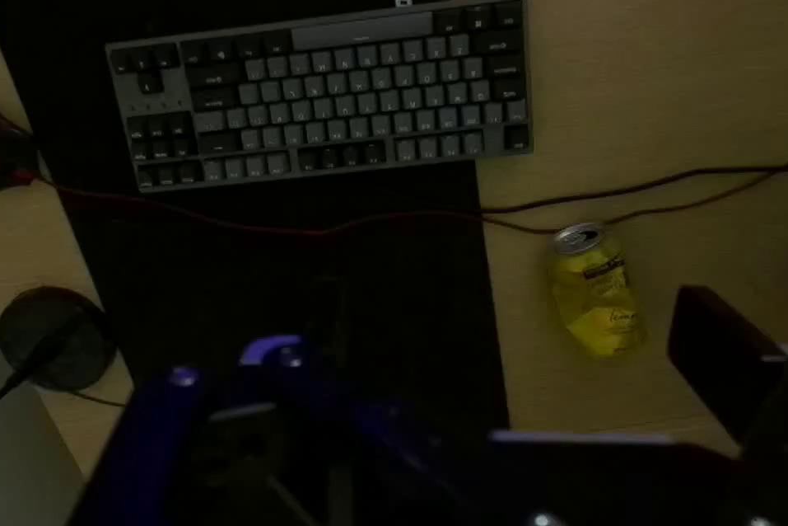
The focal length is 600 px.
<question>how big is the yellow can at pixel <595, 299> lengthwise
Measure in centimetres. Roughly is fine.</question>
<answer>Roughly 13 cm.</answer>
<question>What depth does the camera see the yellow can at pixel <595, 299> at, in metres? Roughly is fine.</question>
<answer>Around 0.55 m.</answer>
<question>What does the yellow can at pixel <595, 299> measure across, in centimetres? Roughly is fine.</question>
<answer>7 cm</answer>
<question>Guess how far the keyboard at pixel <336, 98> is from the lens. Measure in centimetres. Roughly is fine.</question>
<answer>Looks like 53 cm.</answer>
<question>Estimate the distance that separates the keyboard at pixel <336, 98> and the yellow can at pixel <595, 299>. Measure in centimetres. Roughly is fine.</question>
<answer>Close to 29 cm.</answer>
